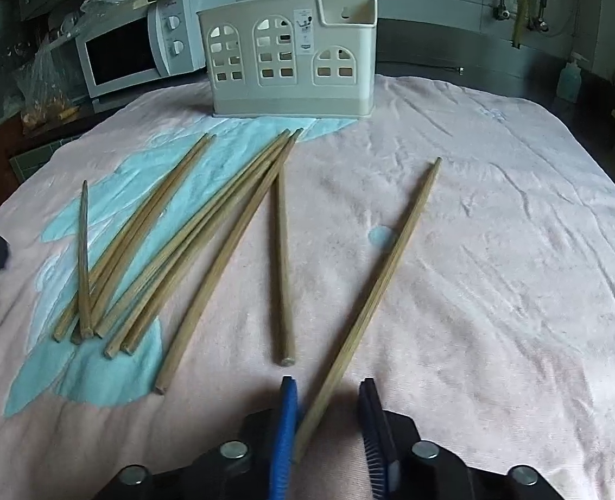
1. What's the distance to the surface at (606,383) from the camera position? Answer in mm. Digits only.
103
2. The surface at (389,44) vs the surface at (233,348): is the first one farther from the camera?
Yes
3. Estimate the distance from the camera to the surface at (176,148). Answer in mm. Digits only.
319
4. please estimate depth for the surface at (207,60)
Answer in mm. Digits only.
342
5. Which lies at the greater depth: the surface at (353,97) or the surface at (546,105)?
surface at (546,105)
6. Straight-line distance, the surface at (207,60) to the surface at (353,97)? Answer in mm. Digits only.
179
